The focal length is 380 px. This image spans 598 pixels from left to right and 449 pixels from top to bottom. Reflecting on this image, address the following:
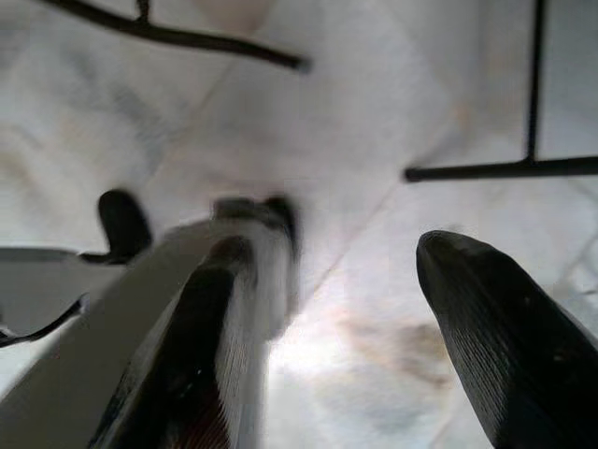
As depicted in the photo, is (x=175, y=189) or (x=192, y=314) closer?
(x=192, y=314)

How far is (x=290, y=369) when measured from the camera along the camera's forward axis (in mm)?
652

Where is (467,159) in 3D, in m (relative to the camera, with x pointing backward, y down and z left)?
(-0.621, -0.100, -0.275)

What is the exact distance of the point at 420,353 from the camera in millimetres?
648

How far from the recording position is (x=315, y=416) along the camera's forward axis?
2.167ft

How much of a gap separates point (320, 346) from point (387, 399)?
15.2cm

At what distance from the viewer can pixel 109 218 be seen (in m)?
0.61

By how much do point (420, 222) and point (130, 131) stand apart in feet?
1.64

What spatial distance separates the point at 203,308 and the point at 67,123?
682 mm

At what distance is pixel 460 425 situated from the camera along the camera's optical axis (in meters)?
0.66

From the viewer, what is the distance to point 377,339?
64.6 centimetres

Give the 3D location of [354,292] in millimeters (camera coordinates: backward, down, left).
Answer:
(-639, 121, -92)

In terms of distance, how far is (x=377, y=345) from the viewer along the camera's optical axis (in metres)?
0.65

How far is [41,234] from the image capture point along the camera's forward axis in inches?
24.94

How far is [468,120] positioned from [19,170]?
74.6 cm

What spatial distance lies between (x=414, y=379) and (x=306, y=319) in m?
0.22

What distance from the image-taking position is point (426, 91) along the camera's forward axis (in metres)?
0.61

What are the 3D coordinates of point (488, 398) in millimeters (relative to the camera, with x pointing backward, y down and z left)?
(-69, 33, -35)

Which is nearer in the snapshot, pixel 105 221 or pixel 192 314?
pixel 192 314

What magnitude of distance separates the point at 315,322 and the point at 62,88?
0.57 metres

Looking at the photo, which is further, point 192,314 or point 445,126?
point 445,126
